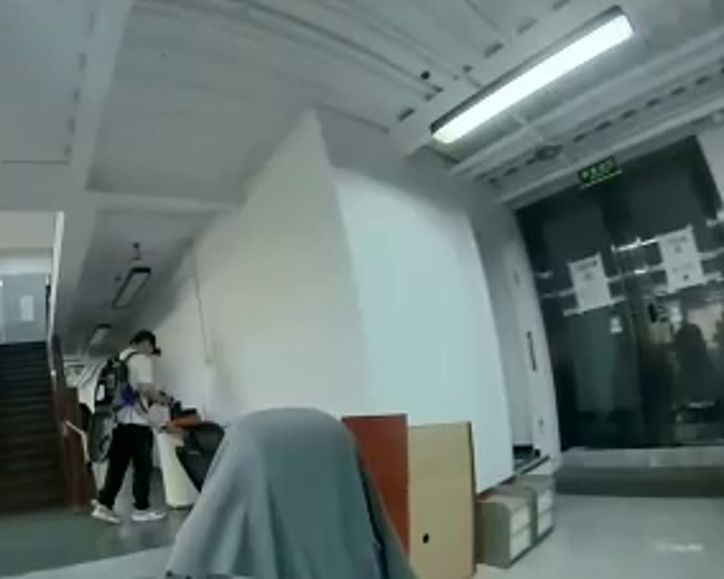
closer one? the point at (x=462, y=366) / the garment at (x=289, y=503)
The garment at (x=289, y=503)
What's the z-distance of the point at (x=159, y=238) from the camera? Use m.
3.470 metres
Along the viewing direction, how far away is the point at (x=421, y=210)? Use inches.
115.3 inches
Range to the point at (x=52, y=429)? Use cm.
383.1 centimetres
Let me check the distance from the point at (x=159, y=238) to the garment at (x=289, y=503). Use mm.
3620 millimetres
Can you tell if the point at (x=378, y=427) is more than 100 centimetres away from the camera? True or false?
True
